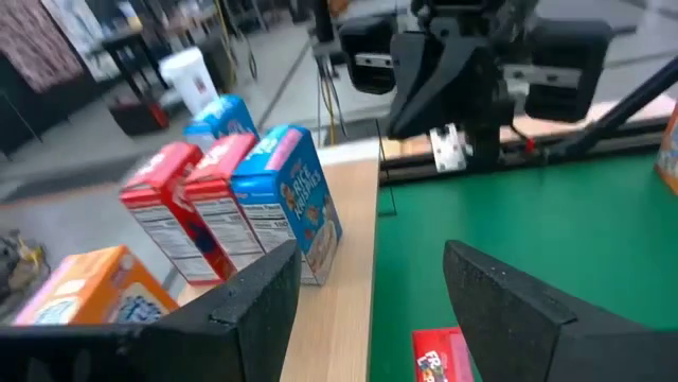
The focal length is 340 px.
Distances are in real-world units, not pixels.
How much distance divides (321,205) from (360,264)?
0.216 feet

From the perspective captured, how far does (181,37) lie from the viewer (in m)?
3.85

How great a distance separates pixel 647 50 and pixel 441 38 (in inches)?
133.32

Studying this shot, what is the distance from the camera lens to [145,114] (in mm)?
3437

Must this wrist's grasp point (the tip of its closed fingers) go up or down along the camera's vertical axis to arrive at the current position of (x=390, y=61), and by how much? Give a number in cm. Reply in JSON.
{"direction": "up", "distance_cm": 12.8}

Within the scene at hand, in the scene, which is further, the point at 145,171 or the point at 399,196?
the point at 399,196

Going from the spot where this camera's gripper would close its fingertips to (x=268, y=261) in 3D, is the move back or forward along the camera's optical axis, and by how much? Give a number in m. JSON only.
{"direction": "back", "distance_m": 0.022}

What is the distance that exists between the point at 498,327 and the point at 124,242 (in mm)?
2587

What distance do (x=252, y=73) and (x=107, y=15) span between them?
62.41 inches

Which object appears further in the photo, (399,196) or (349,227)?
(399,196)

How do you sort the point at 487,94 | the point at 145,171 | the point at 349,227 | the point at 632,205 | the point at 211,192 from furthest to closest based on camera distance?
1. the point at 632,205
2. the point at 349,227
3. the point at 145,171
4. the point at 211,192
5. the point at 487,94

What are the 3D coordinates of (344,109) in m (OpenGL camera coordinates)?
(0.024, 0.728, -2.966)

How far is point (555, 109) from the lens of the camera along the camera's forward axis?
0.22 meters

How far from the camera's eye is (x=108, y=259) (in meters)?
0.21

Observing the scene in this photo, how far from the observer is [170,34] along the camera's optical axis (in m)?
3.70

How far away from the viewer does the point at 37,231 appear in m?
2.60

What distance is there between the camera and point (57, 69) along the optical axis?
14.779ft

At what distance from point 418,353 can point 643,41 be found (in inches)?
142.20

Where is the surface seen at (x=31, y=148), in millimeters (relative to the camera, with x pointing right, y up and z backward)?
(-3888, 579, -4248)

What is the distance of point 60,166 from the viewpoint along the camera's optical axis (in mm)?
3559

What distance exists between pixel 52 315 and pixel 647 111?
832mm

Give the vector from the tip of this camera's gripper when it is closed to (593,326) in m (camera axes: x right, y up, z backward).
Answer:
(0.032, -0.003, 0.053)

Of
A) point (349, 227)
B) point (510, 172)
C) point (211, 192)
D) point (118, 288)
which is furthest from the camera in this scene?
point (510, 172)

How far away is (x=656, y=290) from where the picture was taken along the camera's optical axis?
0.38m

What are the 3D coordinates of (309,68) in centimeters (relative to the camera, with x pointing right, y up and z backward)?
(-37.5, 146.8, -400.1)

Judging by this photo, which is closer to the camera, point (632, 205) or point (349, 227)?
point (349, 227)

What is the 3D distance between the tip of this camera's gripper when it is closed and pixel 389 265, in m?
0.40
